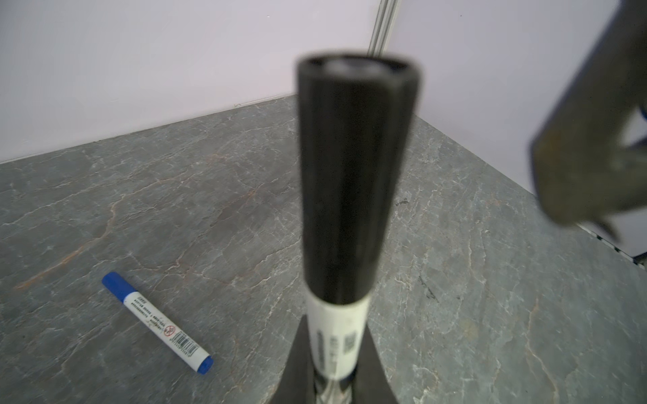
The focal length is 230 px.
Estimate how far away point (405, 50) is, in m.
0.61
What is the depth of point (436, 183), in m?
0.43
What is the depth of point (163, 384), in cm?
19.5
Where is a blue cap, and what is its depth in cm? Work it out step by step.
Position in the image: (119, 287)
Opposite edges: (106, 274), (128, 295)
Size in the image = √((128 − 106)² + (295 − 274)²) = 30 px
Real size ≈ 3.2 cm
Depth = focal length × real size / size in the image = 230 × 3.2 / 30 = 24.5 cm
